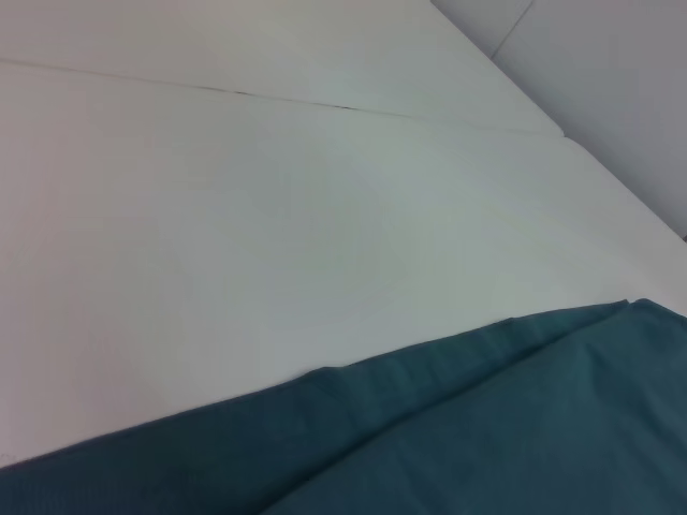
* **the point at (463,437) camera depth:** 31.8 cm.
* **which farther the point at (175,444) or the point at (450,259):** The point at (450,259).
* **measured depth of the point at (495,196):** 60.1 cm.
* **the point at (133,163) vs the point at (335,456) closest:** The point at (335,456).
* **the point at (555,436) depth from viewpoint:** 35.9 cm.
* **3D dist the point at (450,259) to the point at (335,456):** 22.3 cm.
